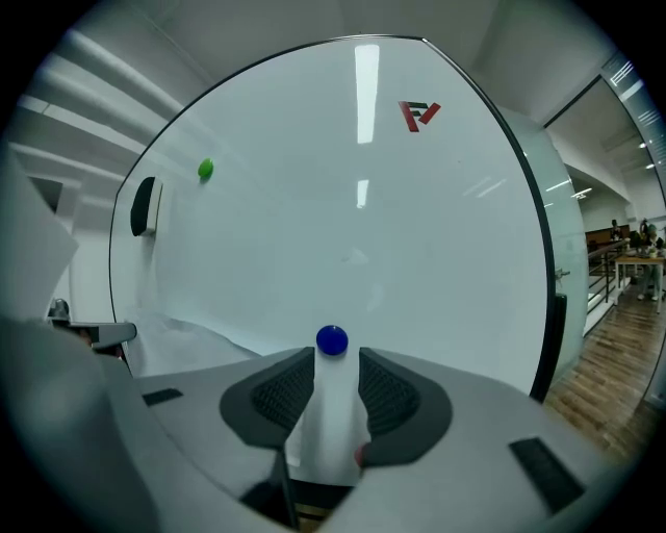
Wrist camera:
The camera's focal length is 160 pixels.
Measure the straight-line distance from the blue magnet seen at x=331, y=340 to pixel x=215, y=229.
Looks like 187 millimeters.

Give me the range from the camera to the blue magnet seen at x=331, y=340.
Looks like 136 millimeters.

How much distance separates the camera from pixel x=460, y=192?
The depth is 123 millimeters.

Camera distance of pixel x=213, y=260?
That's 165 millimeters.

